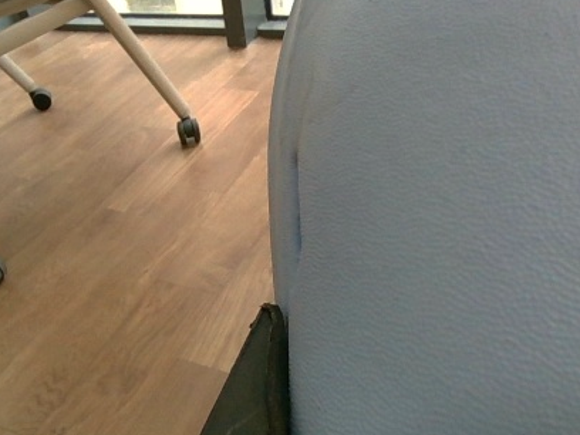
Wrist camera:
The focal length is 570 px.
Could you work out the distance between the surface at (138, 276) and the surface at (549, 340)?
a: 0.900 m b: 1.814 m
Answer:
a
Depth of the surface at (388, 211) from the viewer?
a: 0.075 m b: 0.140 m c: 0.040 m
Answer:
a
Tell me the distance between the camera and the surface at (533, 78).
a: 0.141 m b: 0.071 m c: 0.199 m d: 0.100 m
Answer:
b
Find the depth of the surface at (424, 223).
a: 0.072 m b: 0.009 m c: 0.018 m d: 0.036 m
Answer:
a
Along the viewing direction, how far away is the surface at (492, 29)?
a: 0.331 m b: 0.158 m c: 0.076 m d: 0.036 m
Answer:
c
